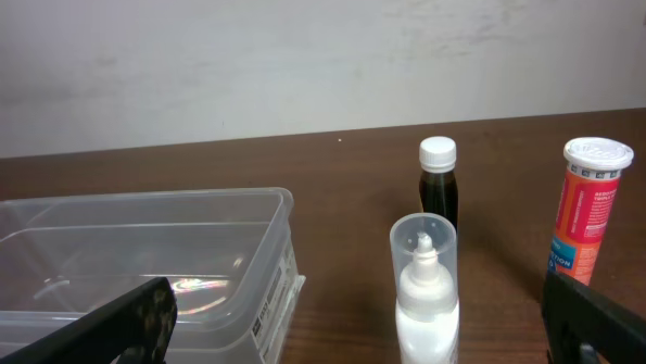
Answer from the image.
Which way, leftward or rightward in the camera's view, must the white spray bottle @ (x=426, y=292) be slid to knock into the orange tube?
rightward
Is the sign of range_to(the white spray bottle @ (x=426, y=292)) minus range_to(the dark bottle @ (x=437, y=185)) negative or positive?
negative
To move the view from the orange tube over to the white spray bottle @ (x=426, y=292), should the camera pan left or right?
left
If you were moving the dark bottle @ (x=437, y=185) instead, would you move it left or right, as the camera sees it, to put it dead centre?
left
